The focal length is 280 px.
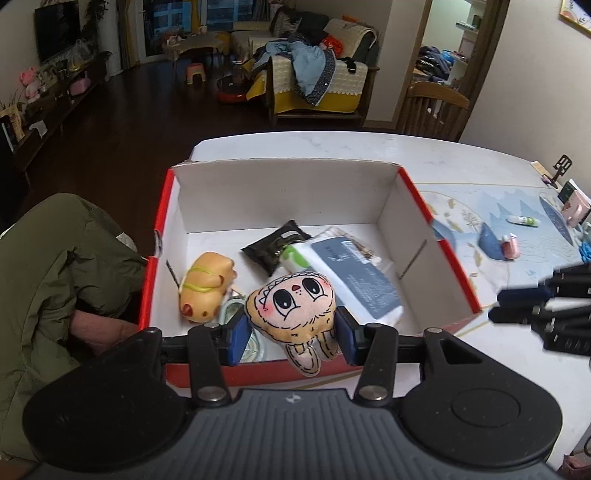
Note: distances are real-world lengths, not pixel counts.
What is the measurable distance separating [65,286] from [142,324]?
0.324 metres

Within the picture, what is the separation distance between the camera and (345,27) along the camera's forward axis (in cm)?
166.4

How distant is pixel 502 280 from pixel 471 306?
24.1 centimetres

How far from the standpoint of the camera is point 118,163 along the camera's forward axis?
1581mm

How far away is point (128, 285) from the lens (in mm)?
487

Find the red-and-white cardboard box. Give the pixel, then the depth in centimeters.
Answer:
(281,192), 33.2 centimeters

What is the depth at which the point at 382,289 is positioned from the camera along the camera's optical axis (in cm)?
23.0

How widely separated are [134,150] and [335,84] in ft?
4.953

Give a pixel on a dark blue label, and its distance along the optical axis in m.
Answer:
(355,281), 0.228 m

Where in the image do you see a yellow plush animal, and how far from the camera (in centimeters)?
[207,288], 26.1 centimeters

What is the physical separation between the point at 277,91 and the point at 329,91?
0.365 meters

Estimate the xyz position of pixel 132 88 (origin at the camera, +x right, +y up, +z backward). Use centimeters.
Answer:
(-192.3, 189.8, -251.5)

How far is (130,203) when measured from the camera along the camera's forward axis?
4.457 ft

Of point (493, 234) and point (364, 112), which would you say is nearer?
point (493, 234)

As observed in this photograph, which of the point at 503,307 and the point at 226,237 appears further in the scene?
the point at 226,237

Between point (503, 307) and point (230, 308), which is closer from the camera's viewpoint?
point (503, 307)

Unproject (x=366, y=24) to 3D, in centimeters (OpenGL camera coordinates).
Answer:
(58.8, 175.8, -161.4)

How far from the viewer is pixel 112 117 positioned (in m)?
2.015

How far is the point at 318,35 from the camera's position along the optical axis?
1.787 m

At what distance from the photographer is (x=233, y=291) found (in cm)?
30.1
